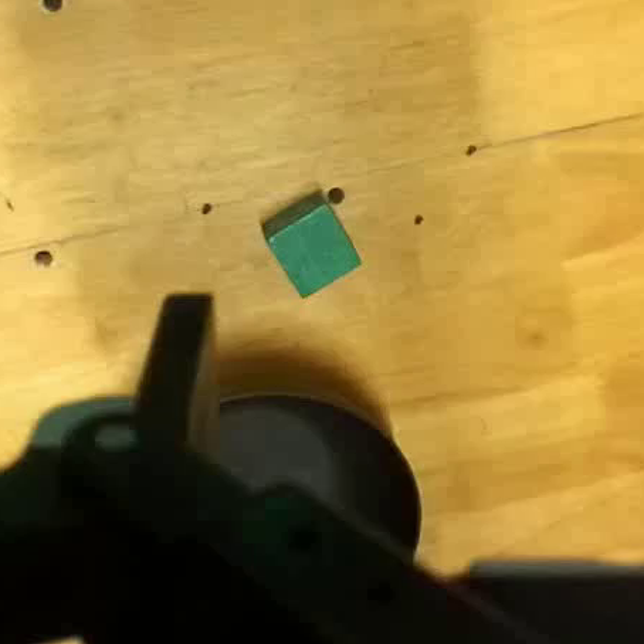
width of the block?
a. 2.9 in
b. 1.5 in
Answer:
b
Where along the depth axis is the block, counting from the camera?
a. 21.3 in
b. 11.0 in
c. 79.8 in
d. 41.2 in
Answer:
a
